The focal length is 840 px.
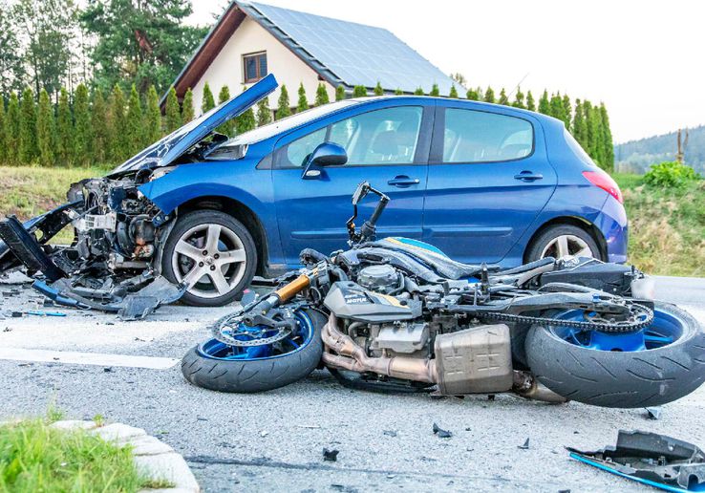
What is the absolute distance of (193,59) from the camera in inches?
1170

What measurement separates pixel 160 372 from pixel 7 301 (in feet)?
9.54

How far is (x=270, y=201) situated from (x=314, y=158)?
63cm

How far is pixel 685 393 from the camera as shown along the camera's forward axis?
3477 millimetres

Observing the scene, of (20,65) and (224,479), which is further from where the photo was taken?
(20,65)

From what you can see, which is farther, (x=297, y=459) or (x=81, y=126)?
(x=81, y=126)

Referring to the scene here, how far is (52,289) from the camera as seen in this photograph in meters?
6.50

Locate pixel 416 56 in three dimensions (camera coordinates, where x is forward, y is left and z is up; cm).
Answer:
(3434, -264, 776)

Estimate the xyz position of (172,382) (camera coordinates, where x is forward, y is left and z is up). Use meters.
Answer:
(4.34, 0.93, -0.70)

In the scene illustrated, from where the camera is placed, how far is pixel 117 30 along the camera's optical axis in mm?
42375

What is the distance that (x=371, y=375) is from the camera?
4.18 metres

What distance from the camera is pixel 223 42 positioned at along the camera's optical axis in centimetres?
3053

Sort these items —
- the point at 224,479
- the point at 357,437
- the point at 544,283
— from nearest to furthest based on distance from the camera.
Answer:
the point at 224,479 < the point at 357,437 < the point at 544,283

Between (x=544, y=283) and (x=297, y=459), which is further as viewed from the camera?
(x=544, y=283)

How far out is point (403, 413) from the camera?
12.7 ft

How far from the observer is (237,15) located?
29859mm

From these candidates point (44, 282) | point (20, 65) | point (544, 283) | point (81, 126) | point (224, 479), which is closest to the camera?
point (224, 479)

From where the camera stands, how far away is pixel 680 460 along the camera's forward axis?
3041mm

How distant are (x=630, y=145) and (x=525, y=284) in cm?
4525

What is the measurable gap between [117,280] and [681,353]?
464cm

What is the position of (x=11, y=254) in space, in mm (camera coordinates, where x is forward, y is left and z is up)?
(7430, 3017, -72)

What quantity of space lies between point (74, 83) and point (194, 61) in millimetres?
26464

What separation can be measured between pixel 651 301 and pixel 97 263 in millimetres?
4668
